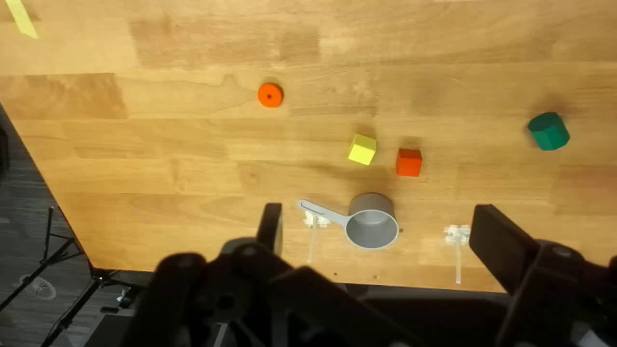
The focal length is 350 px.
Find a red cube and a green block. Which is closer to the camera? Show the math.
Red cube: pixel (409, 163), depth ≈ 52.9 cm
Green block: pixel (548, 131), depth ≈ 46.8 cm
Comparison: 46.8 < 52.9
Closer to the camera: green block
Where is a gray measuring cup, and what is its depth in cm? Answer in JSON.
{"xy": [372, 227], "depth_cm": 62.3}
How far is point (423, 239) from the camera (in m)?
0.648
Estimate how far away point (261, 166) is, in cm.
60.1
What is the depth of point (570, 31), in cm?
43.5
